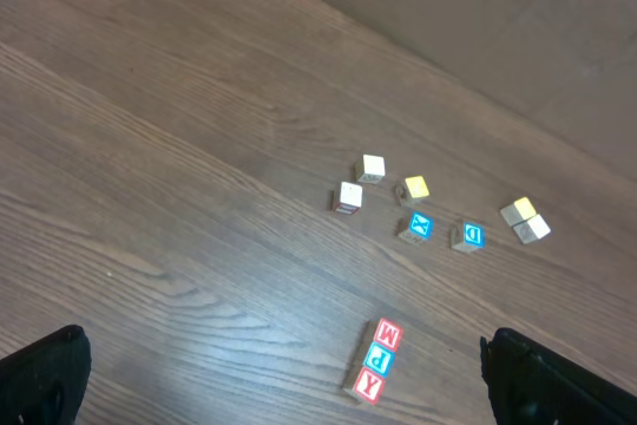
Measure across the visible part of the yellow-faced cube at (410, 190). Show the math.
True span ≈ 4.2 cm
Endpoints: (397, 197), (425, 184)
Span in the image = √((425 - 397)² + (197 - 184)²) = 31 px
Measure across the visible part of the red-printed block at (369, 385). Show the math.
True span ≈ 3.0 cm
Endpoints: (363, 398), (375, 373)
Span in the image = √((375 - 363)² + (398 - 373)²) = 28 px
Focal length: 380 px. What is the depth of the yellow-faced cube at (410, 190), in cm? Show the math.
Distance from the camera = focal length × true span / span in the image = 380 × 4.2 / 31 = 51.5 cm
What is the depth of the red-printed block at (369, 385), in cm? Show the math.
Distance from the camera = focal length × true span / span in the image = 380 × 3.0 / 28 = 40.7 cm
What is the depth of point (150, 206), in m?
0.459
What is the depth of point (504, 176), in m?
0.624
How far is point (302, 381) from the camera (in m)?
0.432
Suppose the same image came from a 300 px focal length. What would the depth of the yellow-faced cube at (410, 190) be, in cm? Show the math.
Distance from the camera = focal length × true span / span in the image = 300 × 4.2 / 31 = 40.6 cm
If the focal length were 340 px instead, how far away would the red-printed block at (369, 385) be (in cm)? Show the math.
Distance from the camera = focal length × true span / span in the image = 340 × 3.0 / 28 = 36.4 cm
